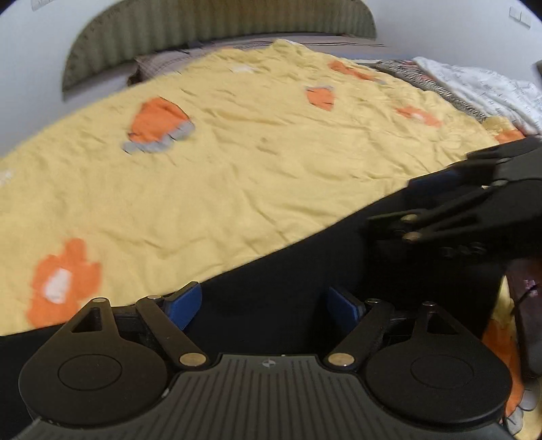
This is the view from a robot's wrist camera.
Need depth of the surface at (144, 153) from the camera. Estimated at 26.2cm.
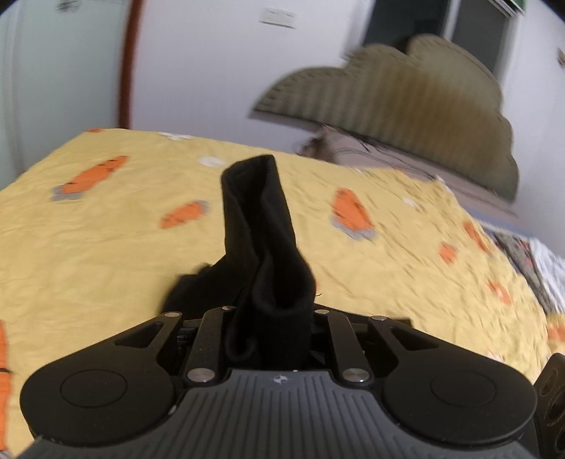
Need depth of the surface at (343, 285) from the camera. Estimated at 39.7cm.
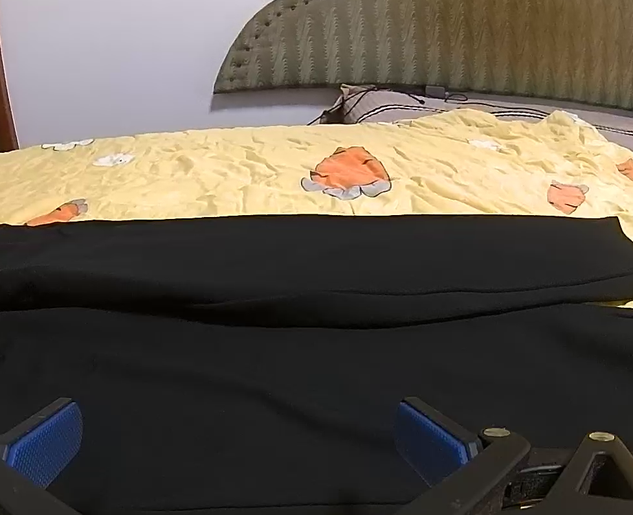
Need depth of the surface at (499, 276) from the camera. Estimated at 33.7cm.
